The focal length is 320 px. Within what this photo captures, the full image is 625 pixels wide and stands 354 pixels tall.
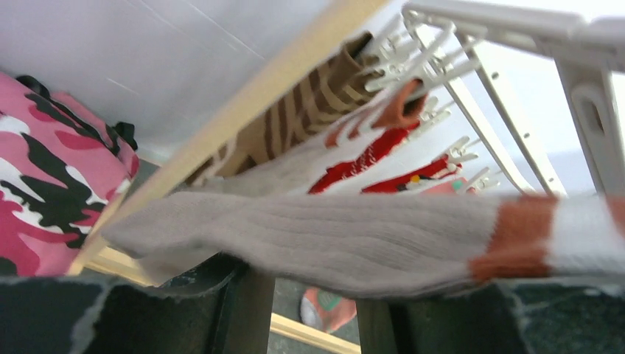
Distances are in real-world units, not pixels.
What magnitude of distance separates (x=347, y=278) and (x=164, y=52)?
1.287 feet

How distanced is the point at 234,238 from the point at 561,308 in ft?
0.260

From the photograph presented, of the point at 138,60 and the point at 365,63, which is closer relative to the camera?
the point at 365,63

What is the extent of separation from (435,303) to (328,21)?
0.140 m

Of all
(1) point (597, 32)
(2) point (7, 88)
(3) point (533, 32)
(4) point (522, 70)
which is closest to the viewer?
(1) point (597, 32)

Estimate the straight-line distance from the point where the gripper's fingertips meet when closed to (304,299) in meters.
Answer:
0.475

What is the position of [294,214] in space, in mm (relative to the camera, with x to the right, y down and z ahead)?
(-7, 10, 90)

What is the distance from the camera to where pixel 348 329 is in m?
0.612

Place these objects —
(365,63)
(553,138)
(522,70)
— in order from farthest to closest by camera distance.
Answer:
(553,138) → (522,70) → (365,63)

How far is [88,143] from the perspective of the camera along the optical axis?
37.7 cm

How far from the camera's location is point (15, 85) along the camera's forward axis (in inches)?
13.48

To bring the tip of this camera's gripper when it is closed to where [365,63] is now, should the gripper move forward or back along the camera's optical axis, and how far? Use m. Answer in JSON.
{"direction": "forward", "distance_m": 0.069}

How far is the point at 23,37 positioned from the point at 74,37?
0.161ft

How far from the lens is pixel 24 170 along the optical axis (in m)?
0.319

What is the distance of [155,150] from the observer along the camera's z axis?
1.627 feet

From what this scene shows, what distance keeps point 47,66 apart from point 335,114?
0.366 meters

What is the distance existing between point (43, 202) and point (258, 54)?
28.2cm

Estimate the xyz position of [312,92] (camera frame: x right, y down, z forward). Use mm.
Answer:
(-4, -63, 234)

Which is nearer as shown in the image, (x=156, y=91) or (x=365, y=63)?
(x=365, y=63)

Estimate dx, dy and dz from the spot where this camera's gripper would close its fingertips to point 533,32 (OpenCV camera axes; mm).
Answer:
(113, -93, 12)

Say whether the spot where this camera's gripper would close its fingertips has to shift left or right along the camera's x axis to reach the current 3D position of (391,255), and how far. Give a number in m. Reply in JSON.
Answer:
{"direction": "right", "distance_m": 0.019}

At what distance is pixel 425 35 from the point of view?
239 millimetres

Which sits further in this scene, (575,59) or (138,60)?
(138,60)

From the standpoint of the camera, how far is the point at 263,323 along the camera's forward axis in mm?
100

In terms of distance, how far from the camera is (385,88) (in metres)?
0.219

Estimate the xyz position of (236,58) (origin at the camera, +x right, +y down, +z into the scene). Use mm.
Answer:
(-100, -148, 393)

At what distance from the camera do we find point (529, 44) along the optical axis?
171 millimetres
